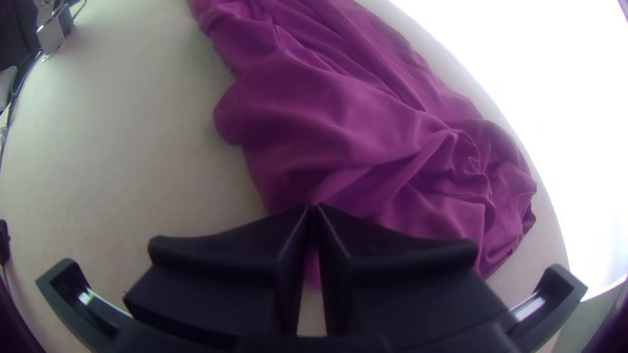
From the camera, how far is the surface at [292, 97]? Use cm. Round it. 12 cm.
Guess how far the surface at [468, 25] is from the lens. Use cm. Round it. 31 cm.
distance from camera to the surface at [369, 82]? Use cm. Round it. 19 cm.
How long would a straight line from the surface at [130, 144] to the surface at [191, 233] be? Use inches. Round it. 3 in.
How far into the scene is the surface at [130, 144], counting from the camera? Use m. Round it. 0.13 m.
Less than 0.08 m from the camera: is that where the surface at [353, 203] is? No.
